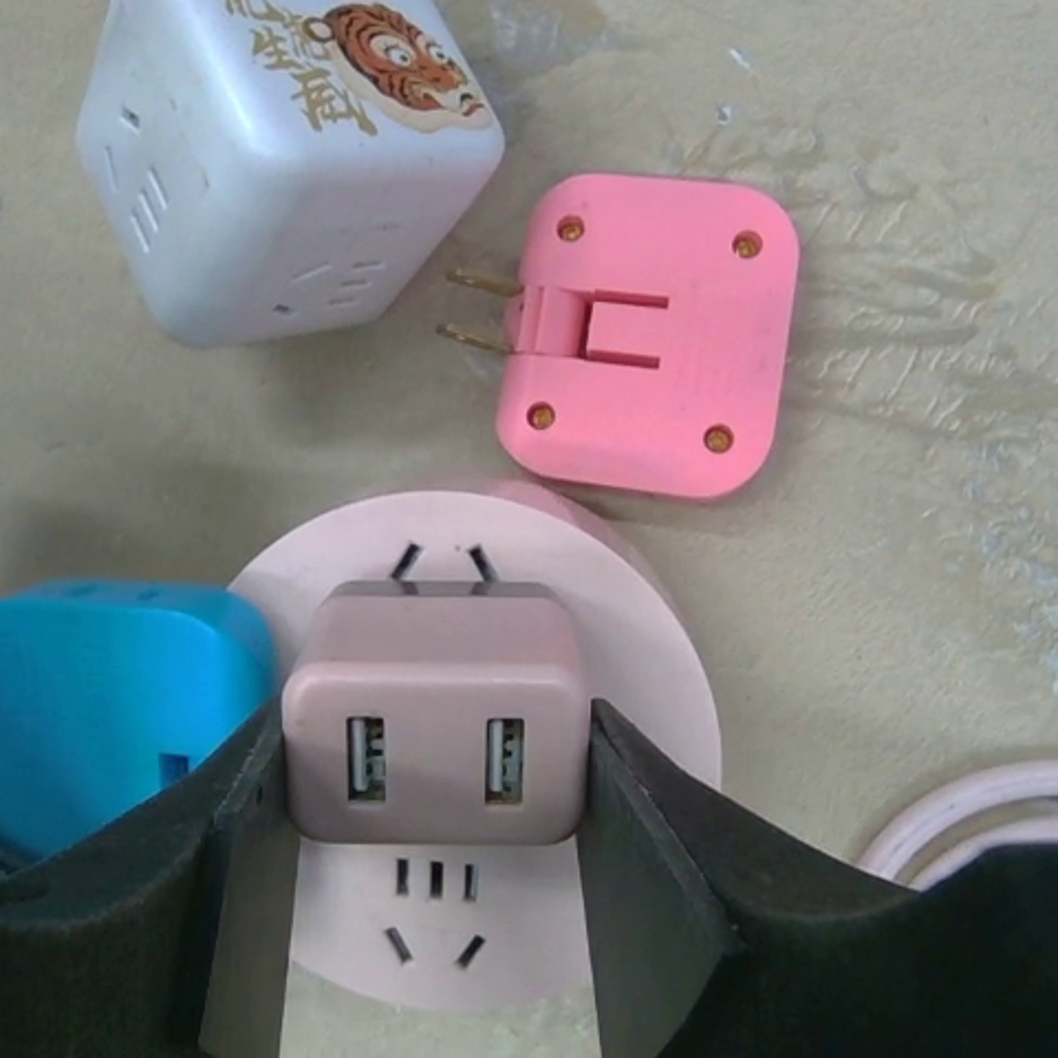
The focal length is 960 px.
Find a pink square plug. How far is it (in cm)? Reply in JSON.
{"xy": [649, 331], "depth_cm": 19.3}
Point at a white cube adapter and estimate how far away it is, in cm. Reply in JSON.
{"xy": [276, 155], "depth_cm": 14.9}
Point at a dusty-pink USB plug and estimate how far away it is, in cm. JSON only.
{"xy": [435, 717], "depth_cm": 12.2}
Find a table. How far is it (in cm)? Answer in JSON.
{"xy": [1045, 221], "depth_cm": 19.6}
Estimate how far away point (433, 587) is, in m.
0.159
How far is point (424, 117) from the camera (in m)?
0.166
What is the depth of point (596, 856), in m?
0.121
